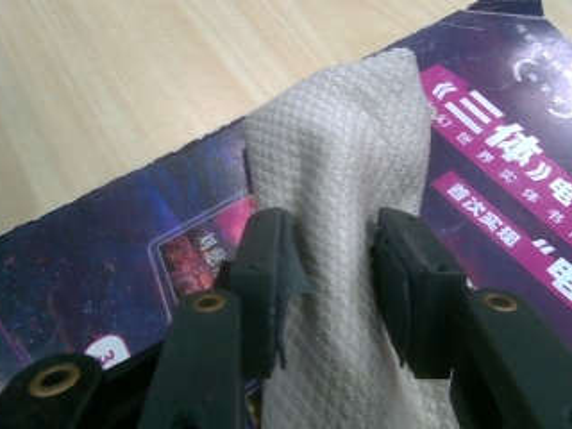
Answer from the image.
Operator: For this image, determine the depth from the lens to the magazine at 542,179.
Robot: 13.0 cm
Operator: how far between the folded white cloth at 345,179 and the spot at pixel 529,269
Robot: 7.0 cm
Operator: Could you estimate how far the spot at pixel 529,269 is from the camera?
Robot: 11.6 cm
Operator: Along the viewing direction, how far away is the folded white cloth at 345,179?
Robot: 9.2 cm
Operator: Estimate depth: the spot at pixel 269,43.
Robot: 16.0 cm
